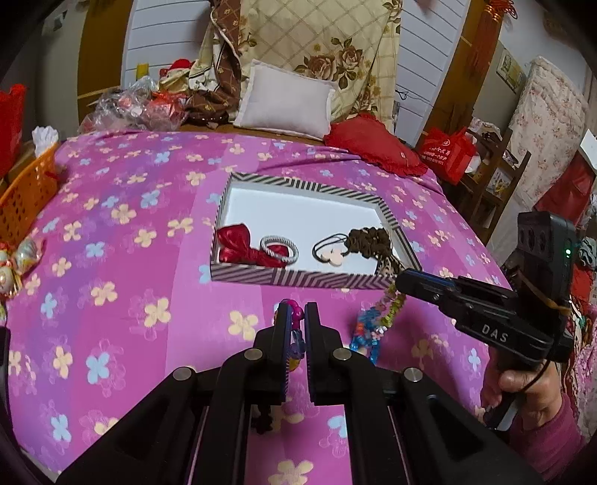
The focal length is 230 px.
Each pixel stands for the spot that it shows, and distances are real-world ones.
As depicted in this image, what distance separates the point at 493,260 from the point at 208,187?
0.816 m

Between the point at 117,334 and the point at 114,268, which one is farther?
the point at 114,268

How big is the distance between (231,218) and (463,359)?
18.03 inches

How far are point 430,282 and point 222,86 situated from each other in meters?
0.983

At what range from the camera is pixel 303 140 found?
84.7 cm

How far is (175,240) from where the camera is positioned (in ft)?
1.009

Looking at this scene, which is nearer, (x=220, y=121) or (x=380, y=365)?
(x=380, y=365)

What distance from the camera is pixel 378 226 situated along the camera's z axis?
1.503ft

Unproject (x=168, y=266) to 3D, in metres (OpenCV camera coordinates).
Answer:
(-0.177, 0.021, 0.276)

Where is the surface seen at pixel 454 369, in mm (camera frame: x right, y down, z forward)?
(241, 184, 258)

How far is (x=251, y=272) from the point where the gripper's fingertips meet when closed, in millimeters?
153

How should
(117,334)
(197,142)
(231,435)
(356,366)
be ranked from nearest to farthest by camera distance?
1. (231,435)
2. (356,366)
3. (117,334)
4. (197,142)

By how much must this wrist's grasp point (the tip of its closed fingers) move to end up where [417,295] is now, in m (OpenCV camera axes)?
(0.096, 0.001, 0.034)

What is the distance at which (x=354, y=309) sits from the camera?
0.994 ft

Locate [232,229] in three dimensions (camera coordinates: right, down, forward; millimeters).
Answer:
(-92, -29, 307)

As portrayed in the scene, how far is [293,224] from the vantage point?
393mm

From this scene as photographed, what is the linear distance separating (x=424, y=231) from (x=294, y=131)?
2.094 feet

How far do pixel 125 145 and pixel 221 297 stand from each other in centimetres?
59.7

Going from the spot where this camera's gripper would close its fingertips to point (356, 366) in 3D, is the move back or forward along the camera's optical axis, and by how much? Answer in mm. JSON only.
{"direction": "back", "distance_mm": 59}

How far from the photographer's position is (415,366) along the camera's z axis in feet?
0.840

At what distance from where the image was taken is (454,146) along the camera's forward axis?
0.969 metres

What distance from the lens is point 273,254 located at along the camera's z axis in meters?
0.307

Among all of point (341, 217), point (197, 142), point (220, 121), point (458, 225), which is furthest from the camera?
point (220, 121)

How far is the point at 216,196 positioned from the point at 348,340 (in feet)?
1.093

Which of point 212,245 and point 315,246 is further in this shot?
point 315,246

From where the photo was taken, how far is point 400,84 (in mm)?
930

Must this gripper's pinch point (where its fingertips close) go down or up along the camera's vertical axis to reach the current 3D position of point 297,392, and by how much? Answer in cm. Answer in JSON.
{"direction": "down", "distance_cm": 11.5}
